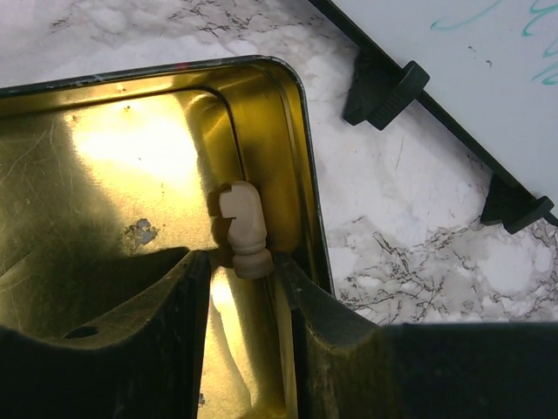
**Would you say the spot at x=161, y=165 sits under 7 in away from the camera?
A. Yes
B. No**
A

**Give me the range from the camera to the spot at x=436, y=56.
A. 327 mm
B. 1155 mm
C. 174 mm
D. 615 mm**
C

